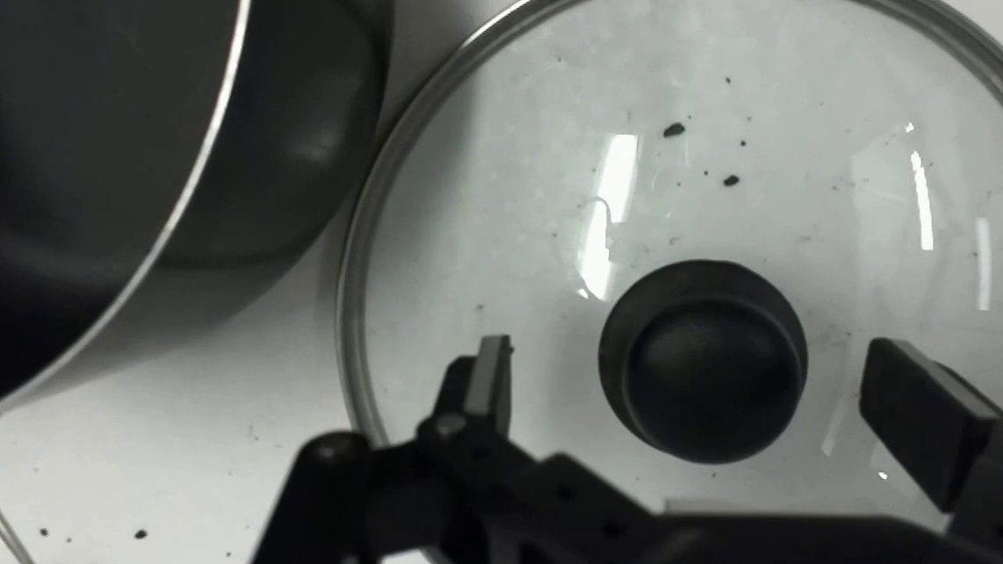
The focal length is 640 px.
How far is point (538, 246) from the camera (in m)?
0.227
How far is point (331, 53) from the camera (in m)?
0.156
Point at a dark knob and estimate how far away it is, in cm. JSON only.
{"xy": [704, 348], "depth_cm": 18.1}
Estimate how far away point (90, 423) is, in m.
0.262
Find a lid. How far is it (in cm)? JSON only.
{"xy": [727, 172], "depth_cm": 21.6}
